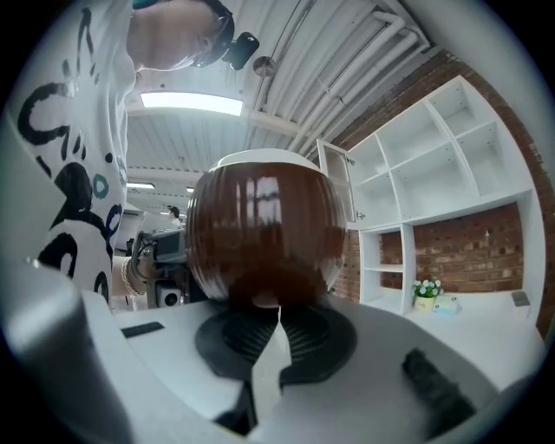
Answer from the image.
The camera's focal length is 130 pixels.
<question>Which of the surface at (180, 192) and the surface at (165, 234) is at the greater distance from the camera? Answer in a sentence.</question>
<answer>In terms of distance to the camera, between the surface at (180, 192) and the surface at (165, 234) the larger belongs to the surface at (180, 192).</answer>
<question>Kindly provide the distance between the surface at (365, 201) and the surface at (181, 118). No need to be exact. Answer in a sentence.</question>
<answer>The distance of the surface at (365, 201) from the surface at (181, 118) is about 263 centimeters.</answer>
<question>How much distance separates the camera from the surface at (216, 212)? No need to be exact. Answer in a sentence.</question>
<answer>From the lens, the surface at (216, 212) is about 6 centimeters away.</answer>
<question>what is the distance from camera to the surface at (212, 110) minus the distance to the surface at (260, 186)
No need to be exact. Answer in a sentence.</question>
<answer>Seen from the camera, the surface at (212, 110) lies further off than the surface at (260, 186) by about 102 centimeters.</answer>
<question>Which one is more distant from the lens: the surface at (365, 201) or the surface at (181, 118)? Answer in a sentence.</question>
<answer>Comparing how far the surface at (365, 201) and the surface at (181, 118) are from the camera, the farther is the surface at (181, 118).</answer>
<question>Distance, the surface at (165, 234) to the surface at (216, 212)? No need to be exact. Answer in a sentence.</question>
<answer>The 3D distance between the surface at (165, 234) and the surface at (216, 212) comes to 10 centimeters.</answer>
